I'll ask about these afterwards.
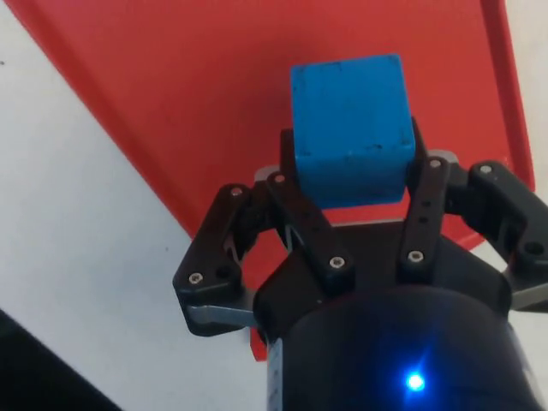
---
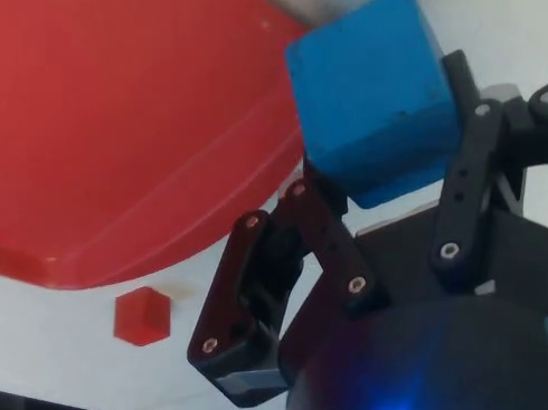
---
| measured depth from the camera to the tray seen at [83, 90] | 322 millimetres |
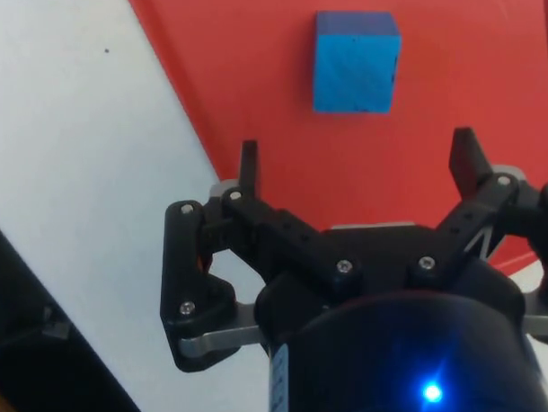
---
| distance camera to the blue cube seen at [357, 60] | 326 millimetres |
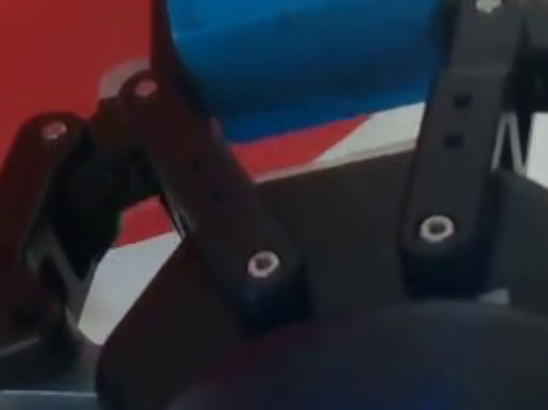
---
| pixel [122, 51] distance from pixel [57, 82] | 28 millimetres |
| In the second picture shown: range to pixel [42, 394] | 627 millimetres |
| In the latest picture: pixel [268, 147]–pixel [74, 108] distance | 75 millimetres |
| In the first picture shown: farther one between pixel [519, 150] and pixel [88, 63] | Pixel [519, 150] |
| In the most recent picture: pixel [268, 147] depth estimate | 423 millimetres |
